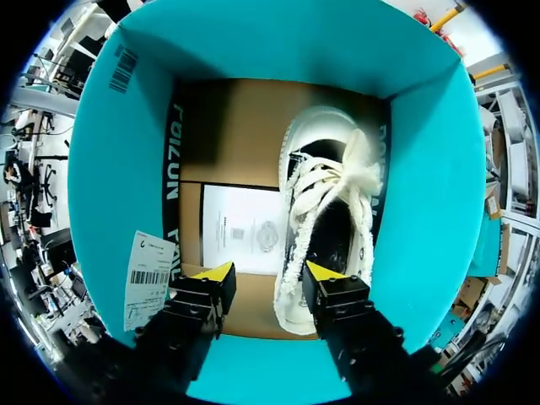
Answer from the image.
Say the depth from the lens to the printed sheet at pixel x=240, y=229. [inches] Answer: Close to 8.5 in.
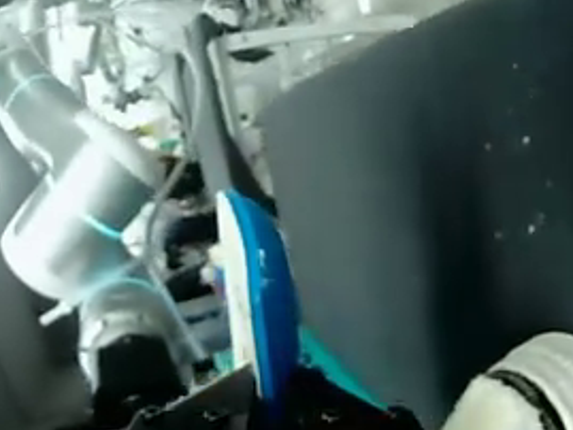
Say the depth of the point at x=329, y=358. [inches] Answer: Close to 23.8 in.
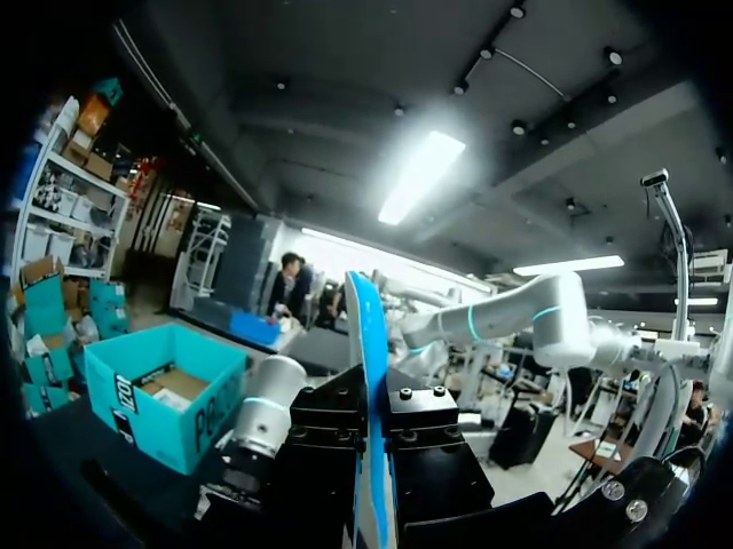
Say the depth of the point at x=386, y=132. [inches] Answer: Close to 88.0 in.
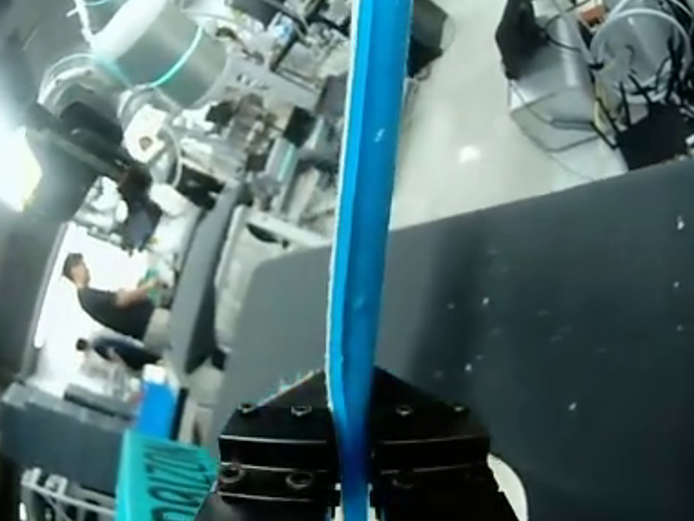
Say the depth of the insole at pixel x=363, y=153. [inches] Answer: Close to 2.6 in.
